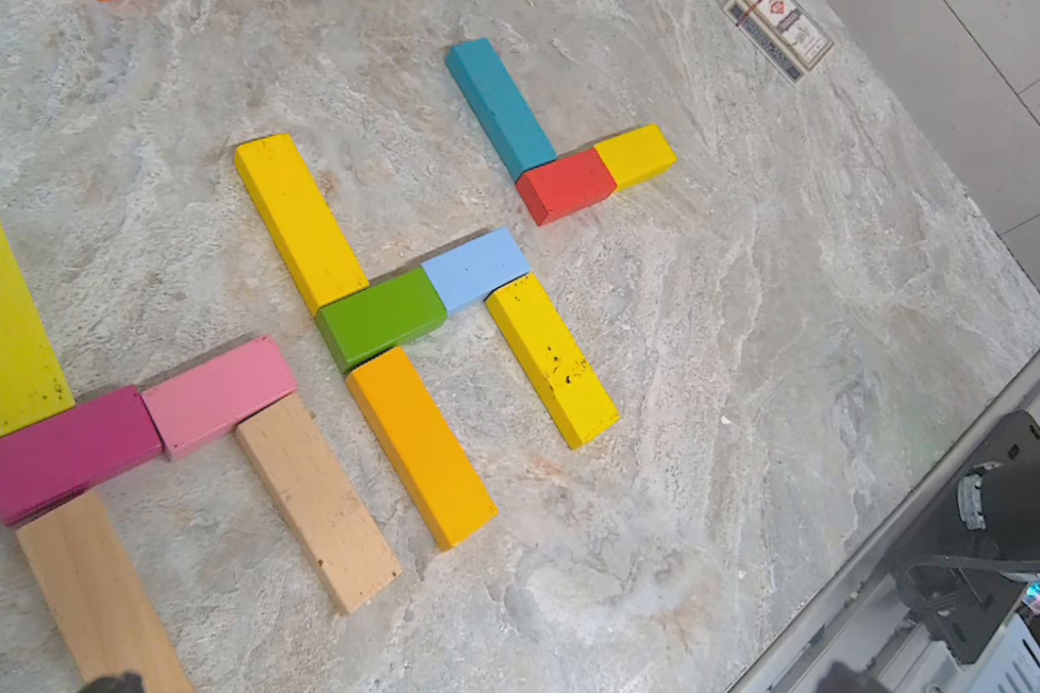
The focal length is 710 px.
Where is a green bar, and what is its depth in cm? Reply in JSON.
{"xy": [390, 313], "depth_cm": 35.4}
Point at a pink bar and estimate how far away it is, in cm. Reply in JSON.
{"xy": [93, 441], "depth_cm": 28.2}
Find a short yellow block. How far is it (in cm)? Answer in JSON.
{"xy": [525, 313], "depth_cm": 38.5}
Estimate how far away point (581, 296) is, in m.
0.412
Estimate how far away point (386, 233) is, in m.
0.379
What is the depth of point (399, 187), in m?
0.392
